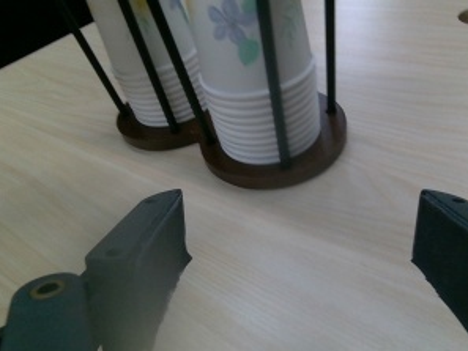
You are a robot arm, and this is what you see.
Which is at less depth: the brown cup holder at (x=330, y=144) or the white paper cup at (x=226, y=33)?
The white paper cup.
